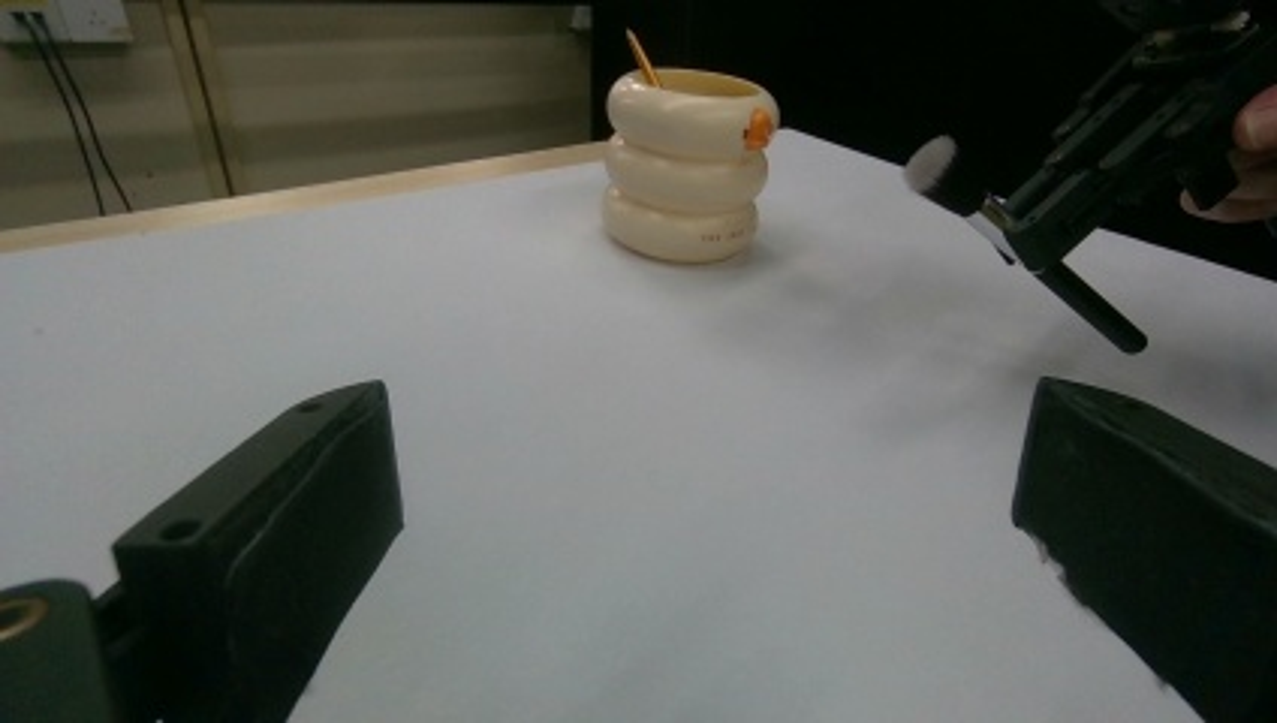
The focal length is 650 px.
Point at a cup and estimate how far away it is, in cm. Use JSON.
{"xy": [685, 158], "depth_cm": 36.4}
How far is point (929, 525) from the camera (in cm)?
23.7
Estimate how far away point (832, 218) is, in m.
0.497
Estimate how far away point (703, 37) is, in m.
1.250
